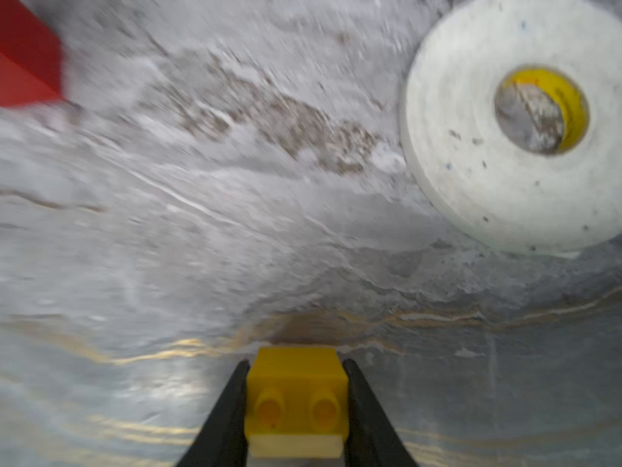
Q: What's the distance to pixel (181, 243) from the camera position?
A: It's 124 mm away.
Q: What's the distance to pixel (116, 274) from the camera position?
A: It's 121 mm away.
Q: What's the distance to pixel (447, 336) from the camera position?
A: It's 122 mm away.
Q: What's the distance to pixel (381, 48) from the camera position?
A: It's 139 mm away.
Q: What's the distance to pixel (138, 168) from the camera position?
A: It's 128 mm away.
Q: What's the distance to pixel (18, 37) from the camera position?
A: It's 110 mm away.
